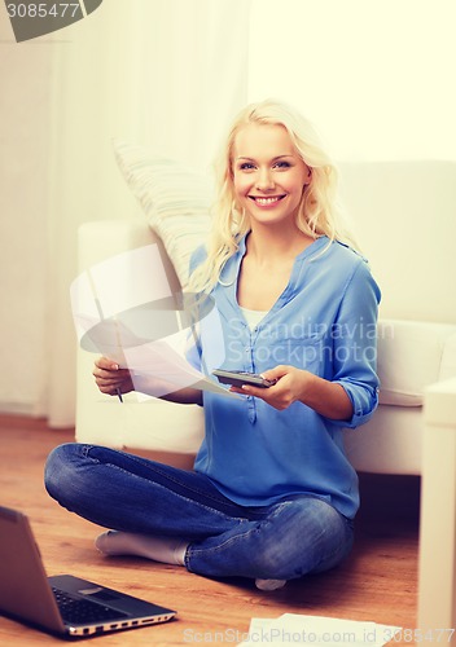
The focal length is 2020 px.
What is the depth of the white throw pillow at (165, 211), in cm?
415.6
